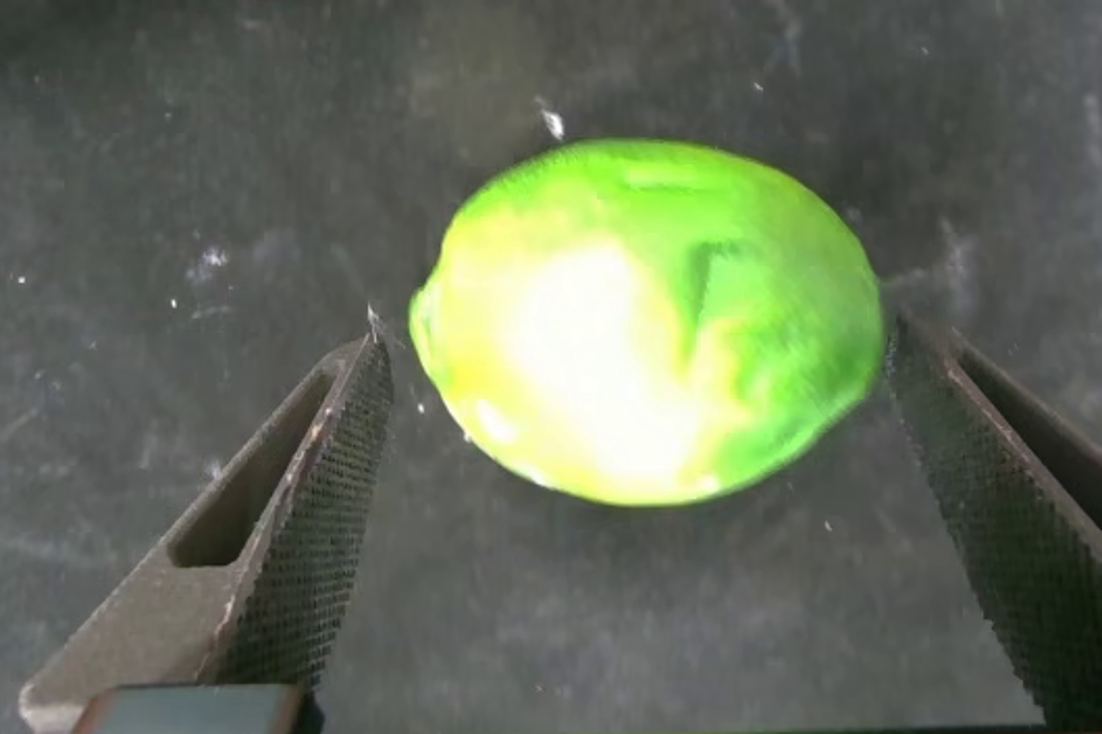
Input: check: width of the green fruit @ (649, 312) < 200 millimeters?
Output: Yep
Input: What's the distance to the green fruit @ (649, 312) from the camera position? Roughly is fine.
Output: About 9 centimeters
